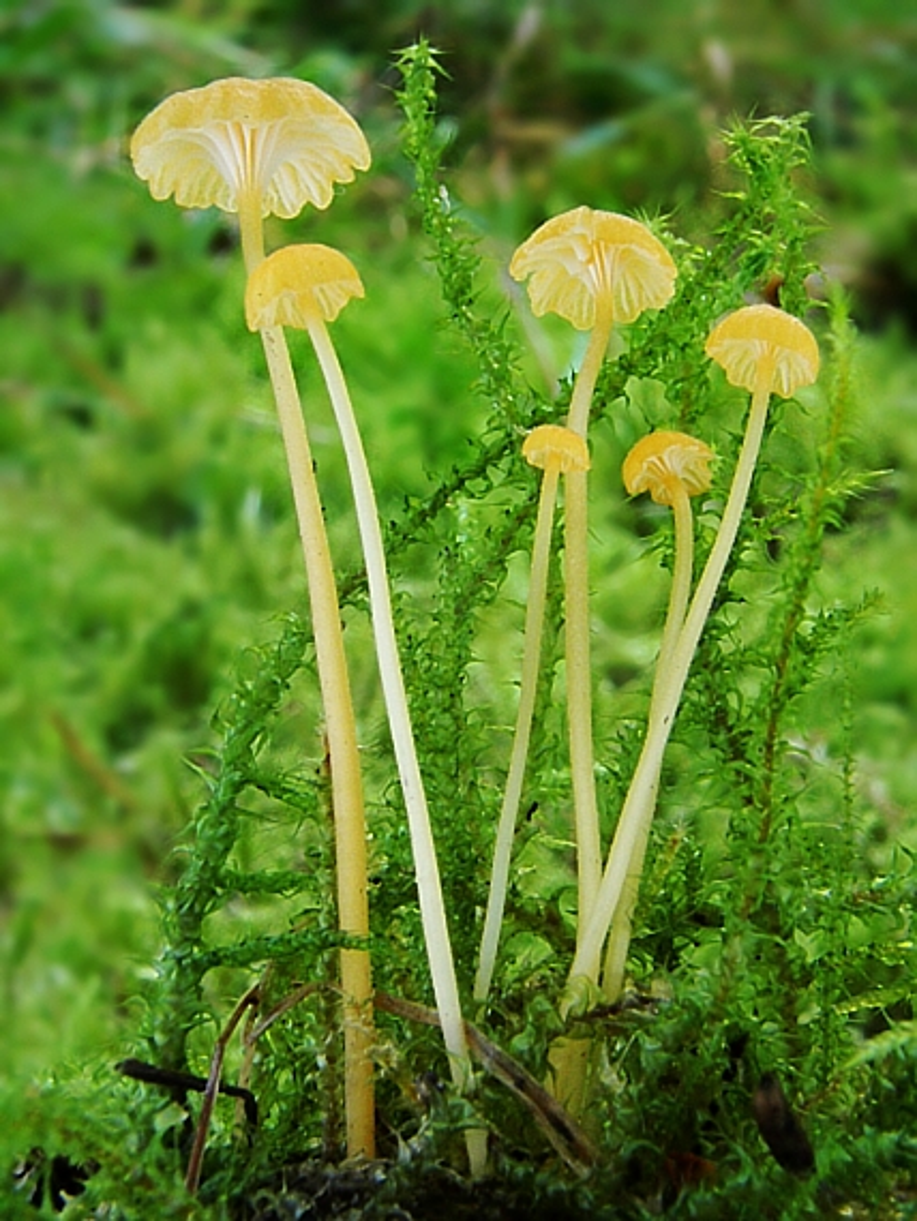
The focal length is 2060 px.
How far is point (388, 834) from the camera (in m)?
0.10
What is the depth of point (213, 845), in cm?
9.5
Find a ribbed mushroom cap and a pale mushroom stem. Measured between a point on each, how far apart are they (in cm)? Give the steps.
Ribbed mushroom cap: pixel (249, 146), depth ≈ 9.3 cm
Pale mushroom stem: pixel (337, 714), depth ≈ 9.4 cm
Difference across the image ≈ 2.6 cm
Depth difference = 9.4 - 9.3 = 0.1 cm
Distance = √(difference across the image² + depth difference²) = √(2.6² + 0.1²) = 2.6 cm
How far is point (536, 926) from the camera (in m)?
0.10
